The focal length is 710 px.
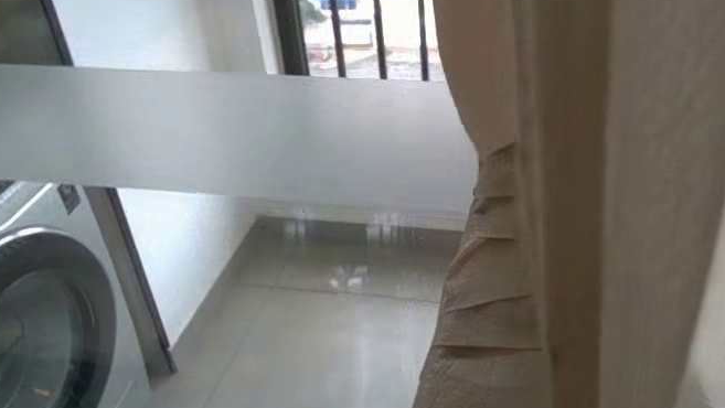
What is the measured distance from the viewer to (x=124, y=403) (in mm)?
1746

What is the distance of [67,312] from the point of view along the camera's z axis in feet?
5.027

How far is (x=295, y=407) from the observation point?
1.817 m

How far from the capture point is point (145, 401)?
1.846 metres

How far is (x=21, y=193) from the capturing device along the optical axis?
137.8 centimetres

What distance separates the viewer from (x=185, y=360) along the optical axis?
199.7 cm
